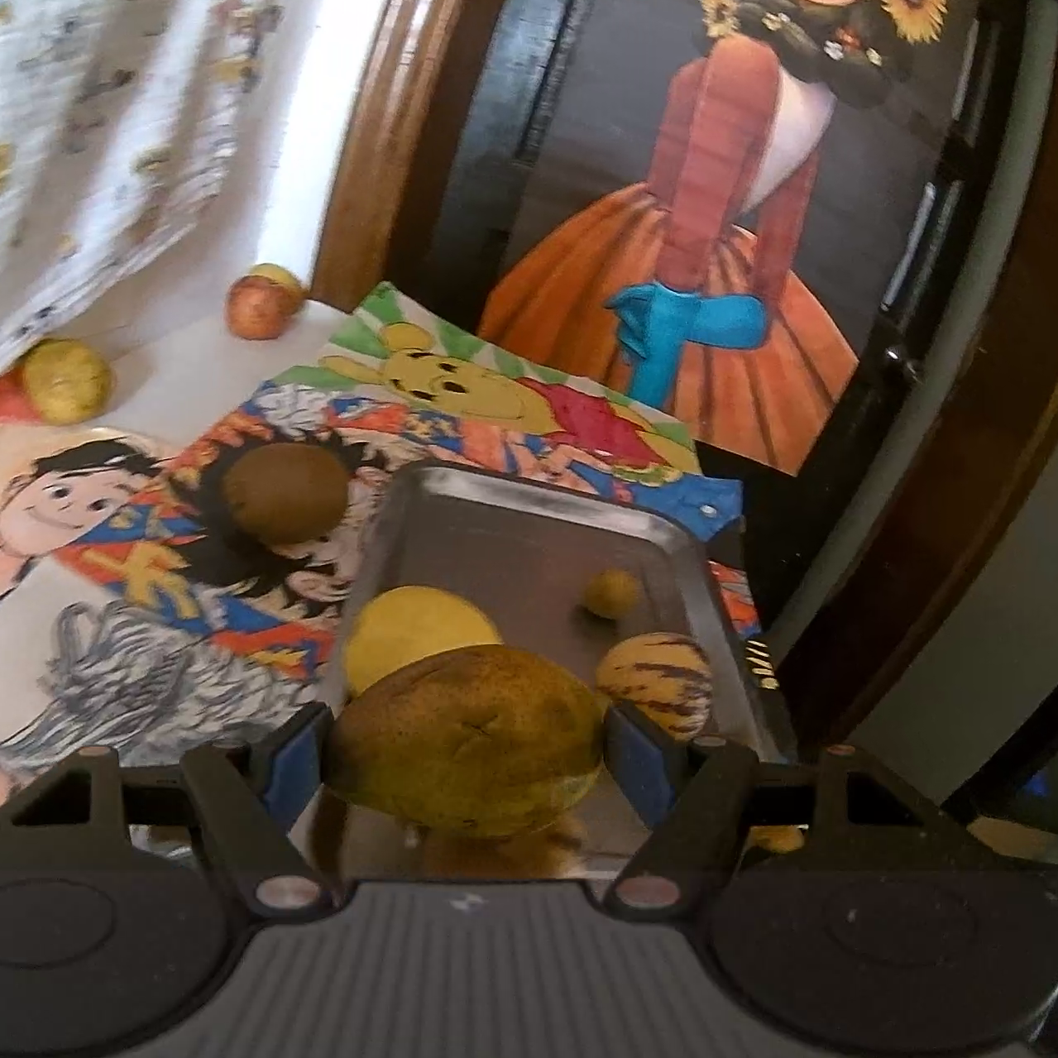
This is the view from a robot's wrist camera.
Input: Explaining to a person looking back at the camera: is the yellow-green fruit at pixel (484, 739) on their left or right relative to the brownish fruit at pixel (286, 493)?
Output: left
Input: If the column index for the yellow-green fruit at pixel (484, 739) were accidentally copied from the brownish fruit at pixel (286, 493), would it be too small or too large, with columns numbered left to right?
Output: too small
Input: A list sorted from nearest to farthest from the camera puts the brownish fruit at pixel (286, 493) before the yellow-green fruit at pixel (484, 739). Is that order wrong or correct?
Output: wrong
